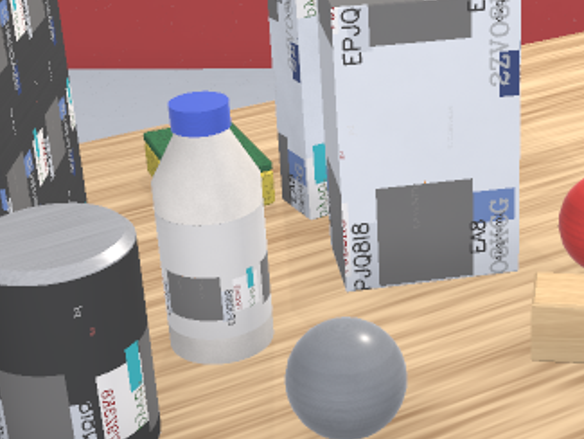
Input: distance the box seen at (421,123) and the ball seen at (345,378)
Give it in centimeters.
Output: about 17.8 centimetres
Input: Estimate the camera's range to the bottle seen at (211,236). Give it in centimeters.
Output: about 62.7 centimetres
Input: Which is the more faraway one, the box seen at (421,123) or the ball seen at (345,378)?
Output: the box
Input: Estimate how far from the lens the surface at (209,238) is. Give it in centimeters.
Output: about 62.7 centimetres
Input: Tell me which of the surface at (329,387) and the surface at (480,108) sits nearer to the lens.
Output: the surface at (329,387)
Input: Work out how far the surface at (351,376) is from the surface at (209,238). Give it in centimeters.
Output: about 11.4 centimetres
